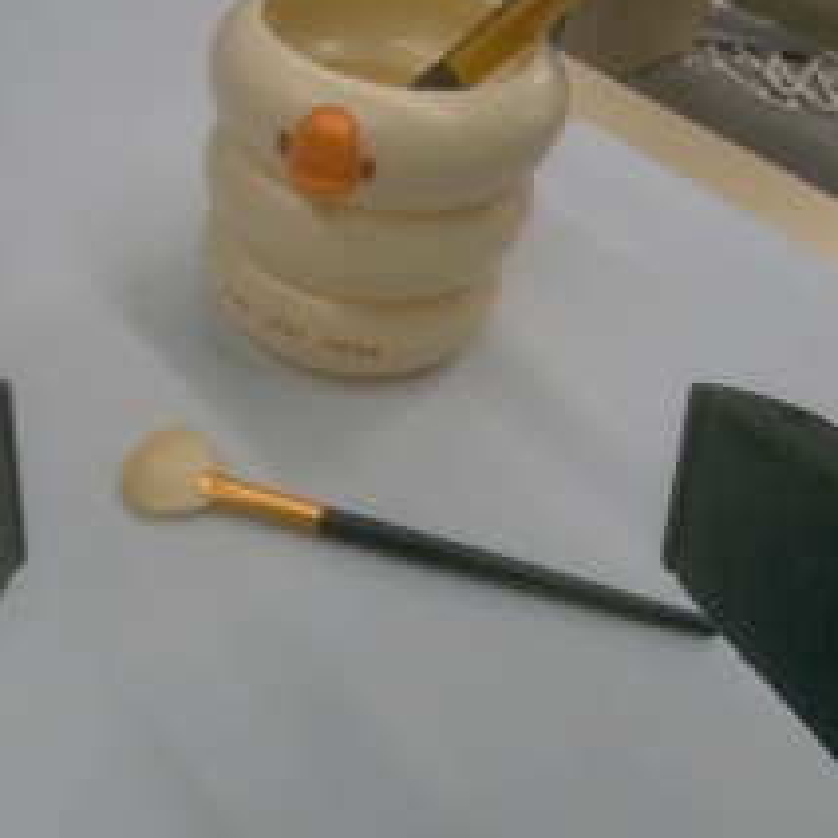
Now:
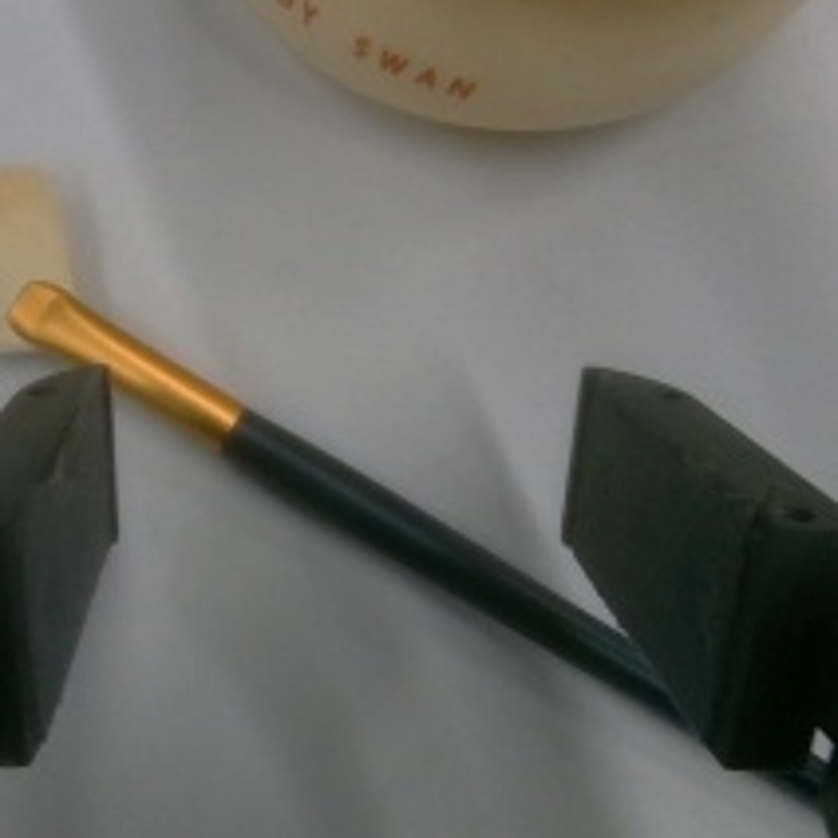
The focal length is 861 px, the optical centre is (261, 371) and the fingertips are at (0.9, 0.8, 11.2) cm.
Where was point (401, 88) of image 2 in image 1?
[347, 359]
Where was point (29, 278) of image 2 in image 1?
[200, 470]
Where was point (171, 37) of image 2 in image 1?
[220, 366]
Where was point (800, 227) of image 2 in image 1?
[539, 395]
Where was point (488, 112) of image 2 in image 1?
[387, 362]
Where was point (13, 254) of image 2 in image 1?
[189, 462]
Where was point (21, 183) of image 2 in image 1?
[182, 431]
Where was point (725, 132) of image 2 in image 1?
[489, 362]
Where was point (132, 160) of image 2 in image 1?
[221, 418]
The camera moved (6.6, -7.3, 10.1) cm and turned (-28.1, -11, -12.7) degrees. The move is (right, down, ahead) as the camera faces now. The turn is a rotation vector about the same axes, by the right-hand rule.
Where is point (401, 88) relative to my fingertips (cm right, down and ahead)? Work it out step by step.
In image 1: (347, 359)
Lens distortion: small
Corrected for the turn = (347, 359) rotated by (28.1, 11, 12.7) degrees = (600, -67)
Parallax in x = 600 - 401 = 199 px
Pixels from centre = 600 - 261 = 339 px
Depth = (focal length × move right - pixels from centre × move ahead) / parallax = (861 × 6.6 - 339 × 10.1) / 199 = (5682.6 - 3423.9) / 199 = 2258.7 / 199 = 11.4 cm
Right of the camera = (x - centre x) × depth / focal length = (401 - 261) × 11.4 / 861 = 1.9 cm
Down from the camera = (y - centre y) × depth / focal length = (88 - 371) × 11.4 / 861 = -3.7 cm
Offset = (right, down, depth) - fingertips = (1.9, -3.7, 11.4) - (0.9, 0.8, 11.2) = (1.0, -4.5, 0.2) cm
Between the fingers? no
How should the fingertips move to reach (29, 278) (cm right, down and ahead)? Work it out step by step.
In image 1: (200, 470)
Lens distortion: small
Corrected for the turn = (200, 470) rotated by (28.1, 11, 12.7) degrees = (398, 35)
Parallax in x = 398 - 29 = 369 px
Pixels from centre = 398 - 261 = 137 px
Depth = (focal length × move right - pixels from centre × move ahead) / parallax = (861 × 6.6 - 137 × 10.1) / 369 = (5682.6 - 1383.7) / 369 = 4298.9 / 369 = 11.7 cm
Right of the camera = (x - centre x) × depth / focal length = (29 - 261) × 11.7 / 861 = -3.2 cm
Down from the camera = (y - centre y) × depth / focal length = (278 - 371) × 11.7 / 861 = -1.3 cm
Offset = (right, down, depth) - fingertips = (-3.2, -1.3, 11.7) - (0.9, 0.8, 11.2) = (-4.1, -2.1, 0.5) cm
Between the fingers? no
